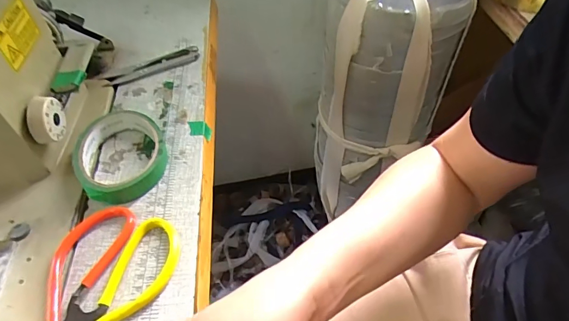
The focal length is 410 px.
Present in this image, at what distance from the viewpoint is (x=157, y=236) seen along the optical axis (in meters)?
0.349

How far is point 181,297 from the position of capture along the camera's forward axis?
0.318m

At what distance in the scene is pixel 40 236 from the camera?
347mm

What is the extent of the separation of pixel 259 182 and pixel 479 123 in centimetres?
87.9

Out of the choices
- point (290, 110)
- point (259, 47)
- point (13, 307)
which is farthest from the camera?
point (290, 110)

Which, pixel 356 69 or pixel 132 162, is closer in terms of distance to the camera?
pixel 132 162

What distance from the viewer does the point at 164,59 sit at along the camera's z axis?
0.489 meters

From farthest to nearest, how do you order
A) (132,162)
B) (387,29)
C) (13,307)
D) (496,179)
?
(387,29) > (132,162) > (496,179) > (13,307)

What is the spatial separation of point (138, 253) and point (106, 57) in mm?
277

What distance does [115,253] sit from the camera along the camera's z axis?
1.110 feet

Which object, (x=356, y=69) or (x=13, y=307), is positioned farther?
(x=356, y=69)

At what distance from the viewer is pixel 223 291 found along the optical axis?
3.138 feet

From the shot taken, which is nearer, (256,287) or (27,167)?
(256,287)

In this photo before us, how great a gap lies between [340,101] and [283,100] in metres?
0.264

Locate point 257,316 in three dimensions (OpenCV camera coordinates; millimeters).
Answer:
(-15, 84, 222)

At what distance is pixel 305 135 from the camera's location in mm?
1081

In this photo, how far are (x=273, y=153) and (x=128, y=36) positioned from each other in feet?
2.018

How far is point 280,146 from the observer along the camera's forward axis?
3.565 feet

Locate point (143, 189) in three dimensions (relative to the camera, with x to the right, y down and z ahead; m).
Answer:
(-0.128, 0.027, 0.373)

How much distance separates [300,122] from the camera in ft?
3.386

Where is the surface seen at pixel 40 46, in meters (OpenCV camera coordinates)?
(-0.229, -0.107, 0.383)

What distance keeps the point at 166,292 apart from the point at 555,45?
0.310 metres

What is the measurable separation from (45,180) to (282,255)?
2.321 ft
